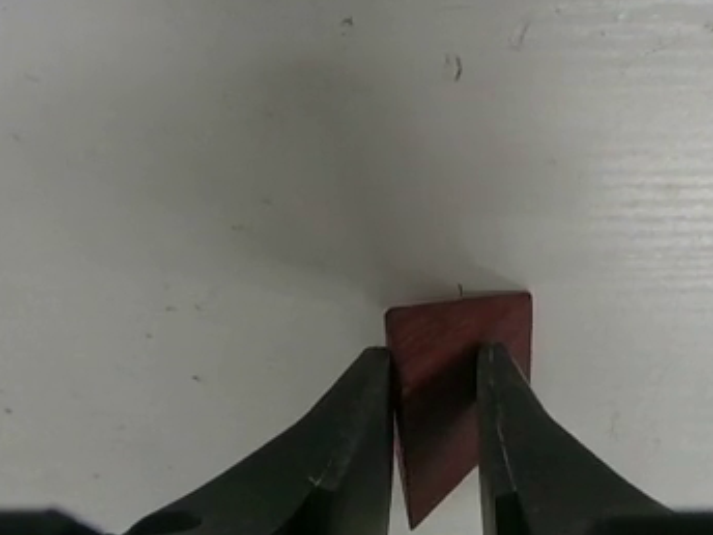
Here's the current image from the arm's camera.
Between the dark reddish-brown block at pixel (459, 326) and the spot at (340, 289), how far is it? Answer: approx. 2.5 centimetres
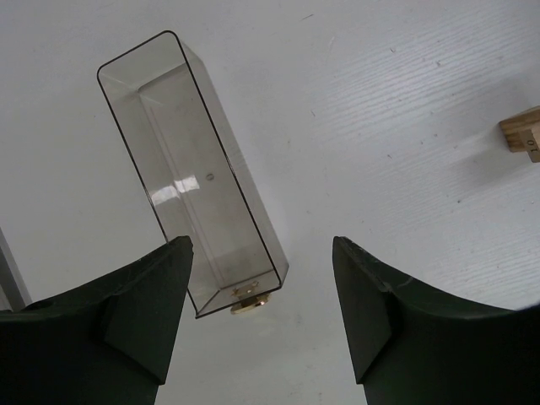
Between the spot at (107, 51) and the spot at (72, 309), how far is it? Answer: approx. 33.9 centimetres
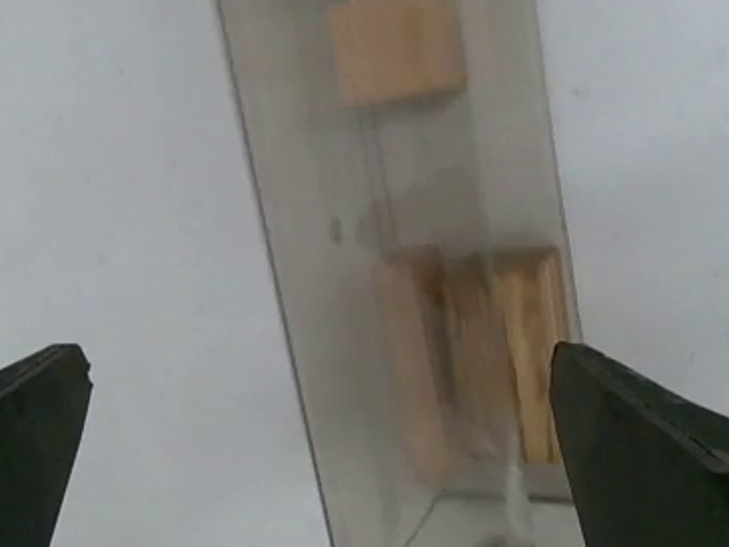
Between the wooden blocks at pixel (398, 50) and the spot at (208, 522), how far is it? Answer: approx. 22.3 centimetres
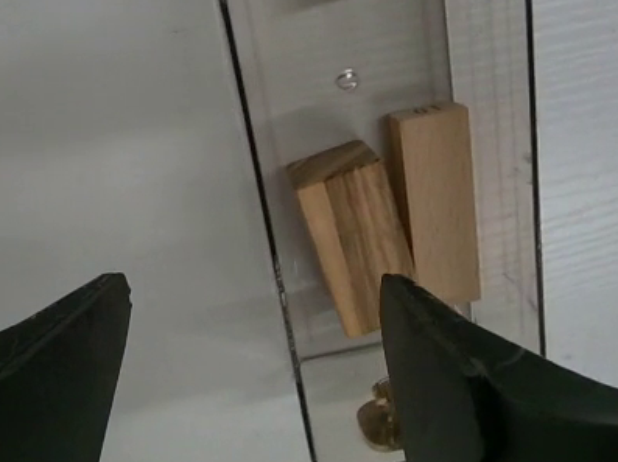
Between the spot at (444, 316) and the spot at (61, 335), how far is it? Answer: approx. 6.8 centimetres
